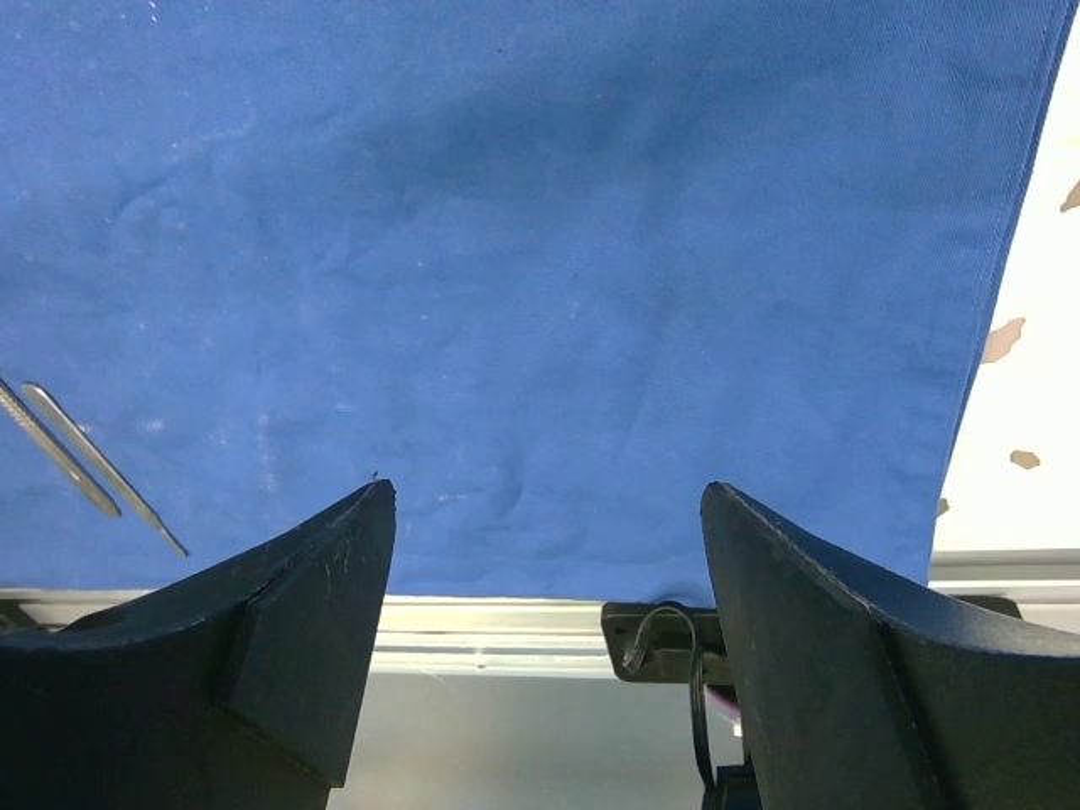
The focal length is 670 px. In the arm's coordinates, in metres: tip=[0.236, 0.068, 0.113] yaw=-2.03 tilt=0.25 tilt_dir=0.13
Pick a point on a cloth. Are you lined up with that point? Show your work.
Cloth: at (549, 265)
Where the gripper would land: (591, 288)
Error right in the picture ≈ -0.015 m
Error up in the picture ≈ 0.007 m
Picture right, in the arm's axes = (cos(yaw), sin(yaw)) = (cos(-2.03), sin(-2.03)) = (-0.443, -0.896)
Picture up, in the arm's axes = (-sin(yaw), cos(yaw)) = (0.896, -0.443)
Move = error right × picture right + error up × picture up = -0.015 × (-0.443, -0.896) + 0.007 × (0.896, -0.443) = (0.013, 0.010) m
Goal = tip + move = (0.236, 0.068) + (0.013, 0.010) = (0.249, 0.078) m
Length of the move = √(0.013² + 0.010²) = 0.016 m
Lined up (within 0.02 m)? 0.016 < 0.02, so yes
